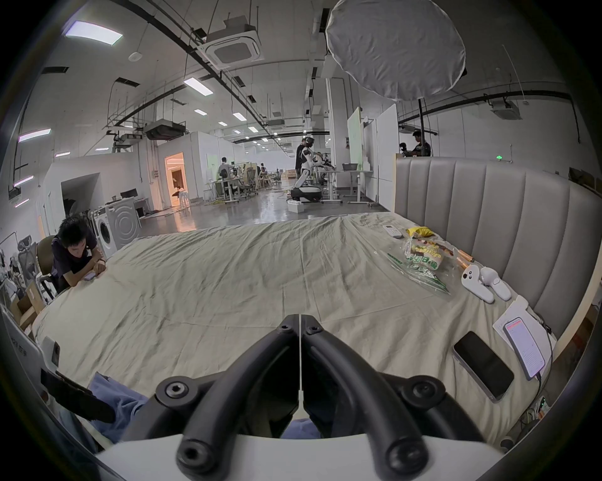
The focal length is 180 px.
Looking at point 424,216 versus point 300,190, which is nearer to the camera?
point 424,216

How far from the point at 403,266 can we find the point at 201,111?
838.1cm

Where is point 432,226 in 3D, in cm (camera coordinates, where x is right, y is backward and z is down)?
(60.1, -66.9, -6.4)

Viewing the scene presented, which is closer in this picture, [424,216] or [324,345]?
[324,345]

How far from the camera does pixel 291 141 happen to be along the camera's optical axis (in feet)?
21.397

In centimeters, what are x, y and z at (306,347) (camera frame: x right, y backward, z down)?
(0.2, -7.8, 5.3)

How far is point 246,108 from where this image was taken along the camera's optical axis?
18.029ft

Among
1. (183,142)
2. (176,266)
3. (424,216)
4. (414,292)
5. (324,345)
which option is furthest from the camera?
(183,142)

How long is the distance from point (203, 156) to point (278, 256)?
24.451ft

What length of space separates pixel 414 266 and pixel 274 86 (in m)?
7.919

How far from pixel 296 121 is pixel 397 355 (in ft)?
27.028

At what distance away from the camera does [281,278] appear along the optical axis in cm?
49.3

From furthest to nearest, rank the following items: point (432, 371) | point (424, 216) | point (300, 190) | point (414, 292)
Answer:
point (300, 190)
point (424, 216)
point (414, 292)
point (432, 371)

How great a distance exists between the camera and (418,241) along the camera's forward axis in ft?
1.603

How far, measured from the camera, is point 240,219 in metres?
3.309

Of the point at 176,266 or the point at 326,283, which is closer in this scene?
the point at 326,283

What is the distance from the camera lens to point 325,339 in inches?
2.87

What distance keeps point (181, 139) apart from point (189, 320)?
8.099 metres

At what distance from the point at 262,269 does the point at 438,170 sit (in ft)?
2.655

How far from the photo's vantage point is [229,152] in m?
6.681

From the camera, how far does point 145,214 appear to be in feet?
16.819

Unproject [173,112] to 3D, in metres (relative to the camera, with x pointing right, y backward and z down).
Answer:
(-4.953, -4.507, -5.004)

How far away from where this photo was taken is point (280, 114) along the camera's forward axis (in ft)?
20.870
